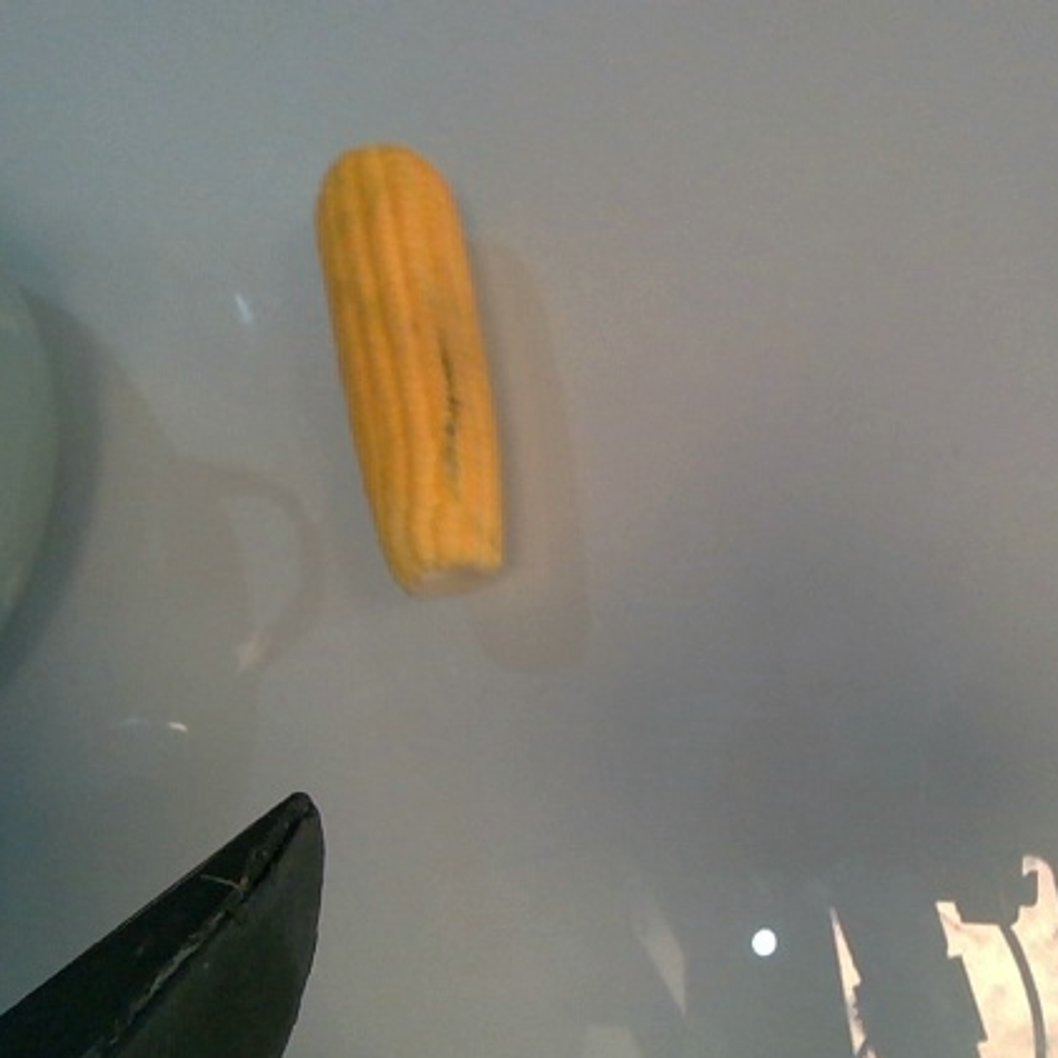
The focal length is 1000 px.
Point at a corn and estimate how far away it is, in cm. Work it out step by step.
Pixel: (402, 299)
Opposite edges: (373, 145), (453, 590)
Span in the image = √((453 − 373)² + (590 − 145)²) = 452 px
Physical span ≈ 15.1 cm
Distance from the camera = focal length × physical span ÷ span in the image = 1000 × 15.1 ÷ 452 = 33.4 cm
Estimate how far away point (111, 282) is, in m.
0.410
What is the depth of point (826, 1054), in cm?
31.3
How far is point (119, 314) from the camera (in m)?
0.407
